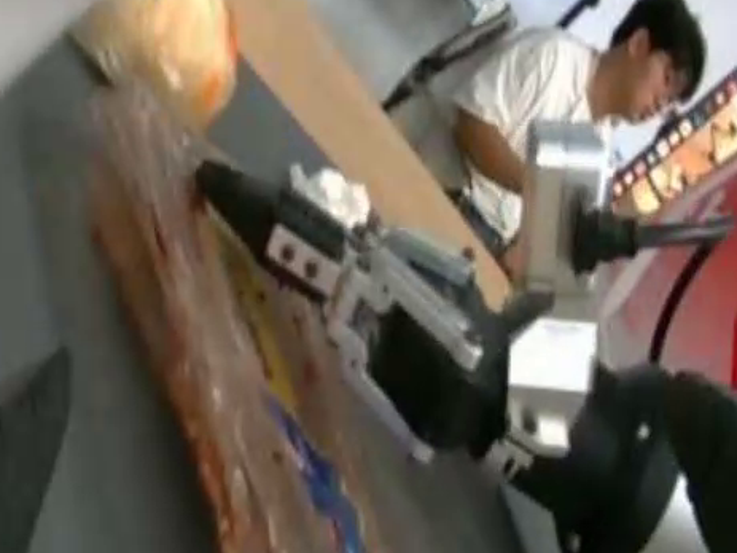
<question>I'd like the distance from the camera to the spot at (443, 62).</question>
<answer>241.7 centimeters</answer>
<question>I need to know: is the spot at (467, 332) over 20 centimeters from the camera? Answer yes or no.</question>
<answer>yes</answer>
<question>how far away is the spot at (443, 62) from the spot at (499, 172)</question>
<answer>40.5 centimeters</answer>
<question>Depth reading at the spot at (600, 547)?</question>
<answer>29.1 centimeters</answer>
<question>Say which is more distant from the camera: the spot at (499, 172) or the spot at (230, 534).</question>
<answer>the spot at (499, 172)</answer>
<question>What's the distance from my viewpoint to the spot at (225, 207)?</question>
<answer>29.5 centimeters</answer>
